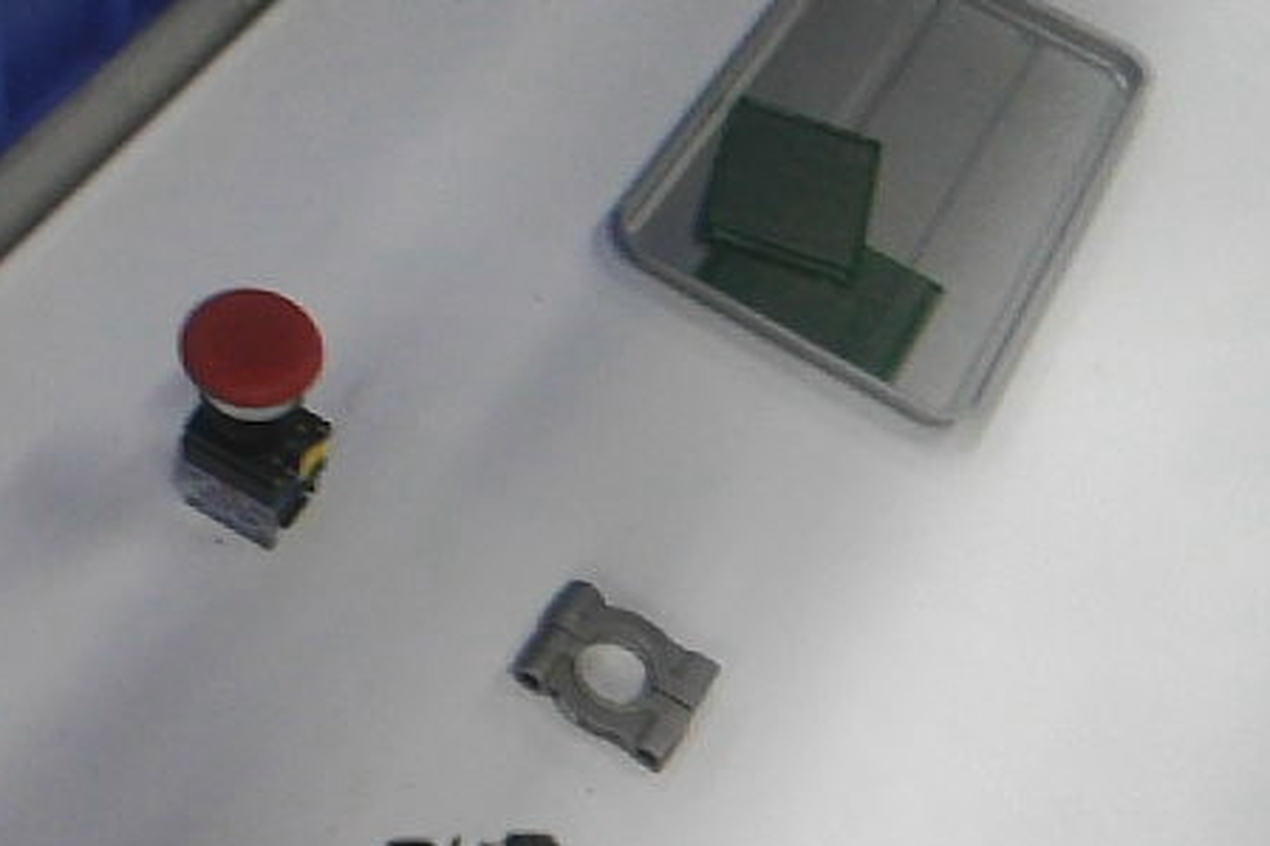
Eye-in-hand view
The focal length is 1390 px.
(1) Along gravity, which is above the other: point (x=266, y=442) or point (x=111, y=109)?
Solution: point (x=266, y=442)
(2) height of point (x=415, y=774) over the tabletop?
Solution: 0.0 cm
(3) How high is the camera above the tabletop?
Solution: 36.3 cm
